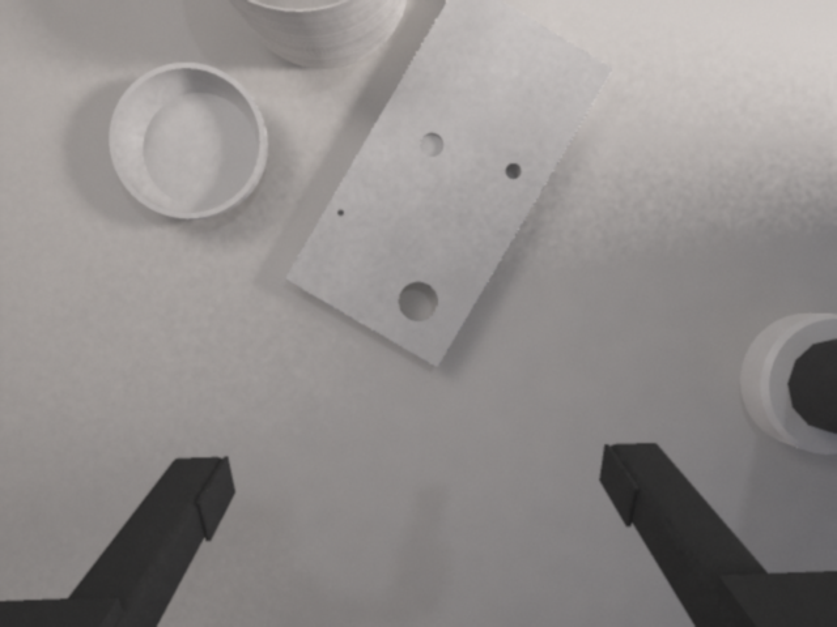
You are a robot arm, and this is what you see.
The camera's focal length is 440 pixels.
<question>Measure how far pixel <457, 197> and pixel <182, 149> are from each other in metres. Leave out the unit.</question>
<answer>0.178</answer>
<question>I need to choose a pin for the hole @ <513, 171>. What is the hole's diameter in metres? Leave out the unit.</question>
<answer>0.010</answer>
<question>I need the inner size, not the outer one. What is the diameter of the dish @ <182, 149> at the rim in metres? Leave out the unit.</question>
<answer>0.087</answer>
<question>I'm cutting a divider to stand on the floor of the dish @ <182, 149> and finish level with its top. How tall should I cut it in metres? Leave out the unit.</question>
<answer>0.016</answer>
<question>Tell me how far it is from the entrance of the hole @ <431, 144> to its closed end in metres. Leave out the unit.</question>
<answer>0.003</answer>
